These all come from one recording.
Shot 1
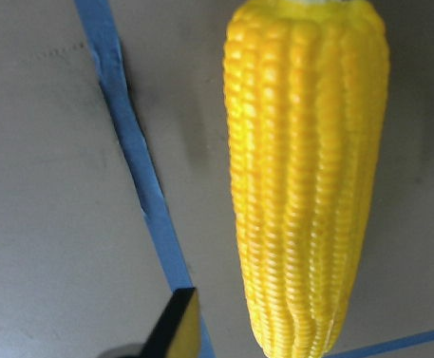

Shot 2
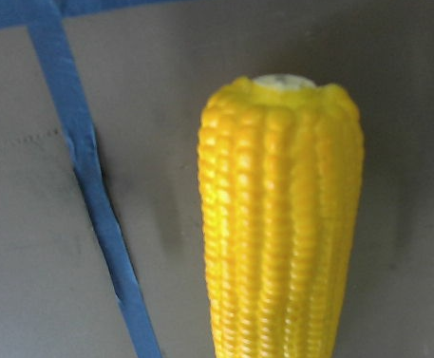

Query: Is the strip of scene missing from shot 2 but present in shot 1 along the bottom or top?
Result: Bottom.
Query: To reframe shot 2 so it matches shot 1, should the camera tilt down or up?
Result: Down.
